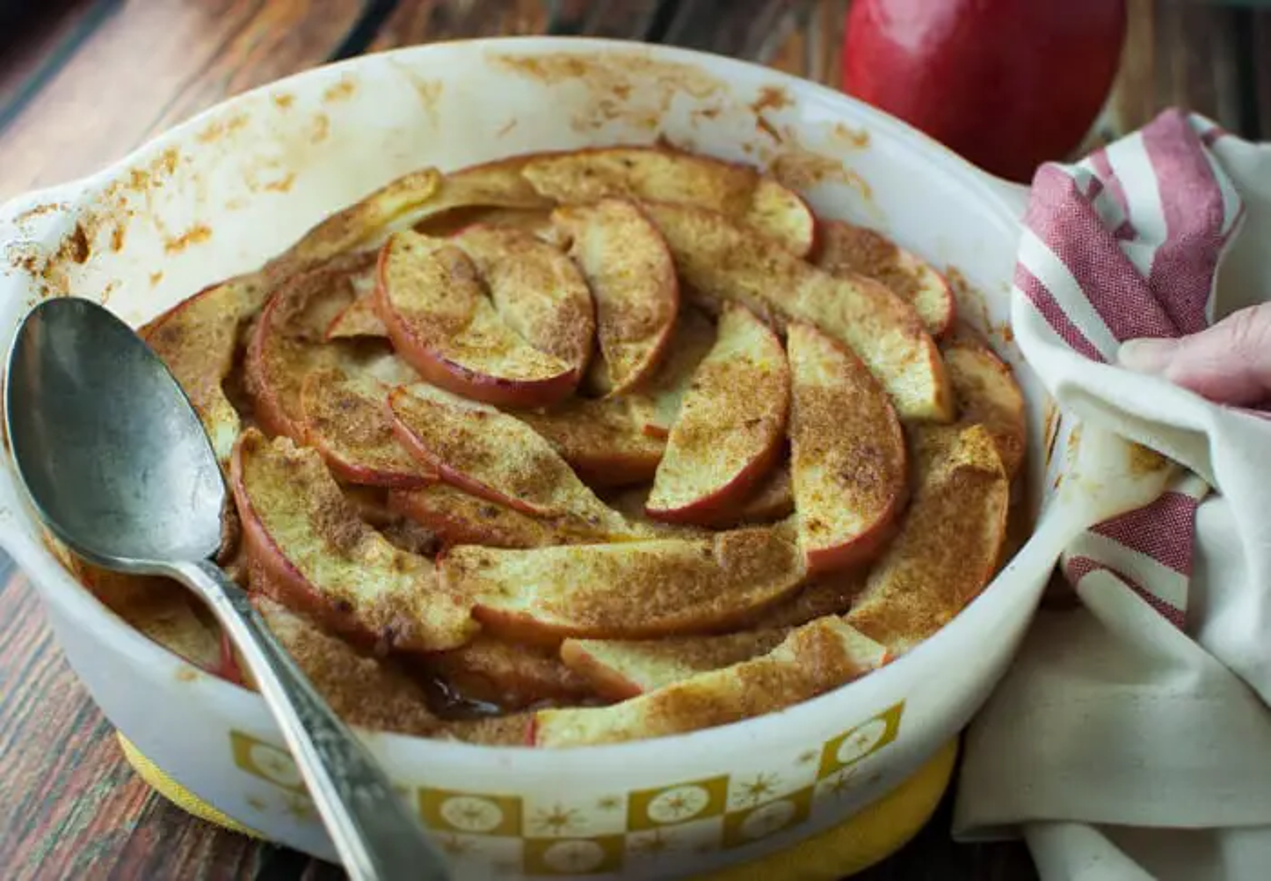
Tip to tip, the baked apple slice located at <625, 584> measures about 7 centimeters.
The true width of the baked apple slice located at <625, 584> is 2 centimeters.
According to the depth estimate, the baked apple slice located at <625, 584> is 49 centimeters from the camera.
